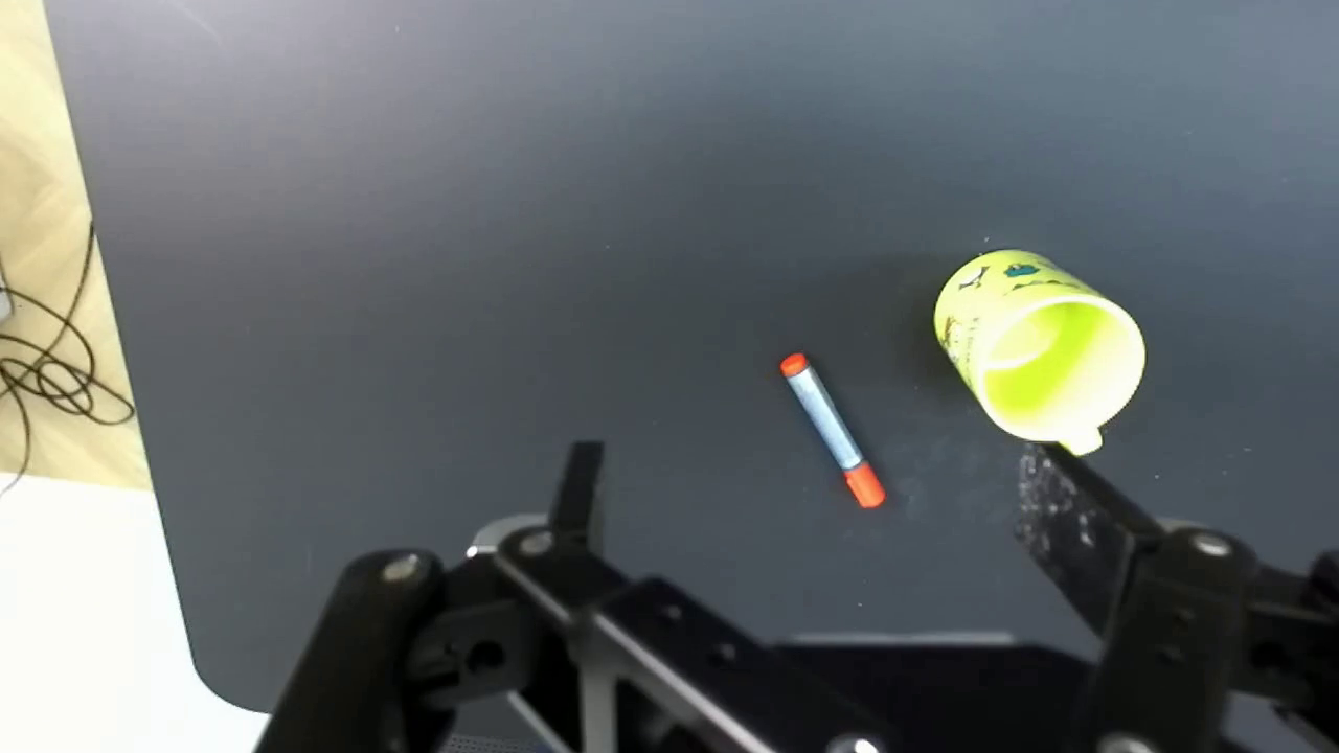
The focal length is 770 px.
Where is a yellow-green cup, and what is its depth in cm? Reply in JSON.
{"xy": [1043, 343], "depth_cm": 48.7}
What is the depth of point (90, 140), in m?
0.481
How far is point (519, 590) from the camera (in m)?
0.108
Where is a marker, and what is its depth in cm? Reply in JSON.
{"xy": [801, 378], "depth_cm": 50.8}
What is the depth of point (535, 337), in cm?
52.4
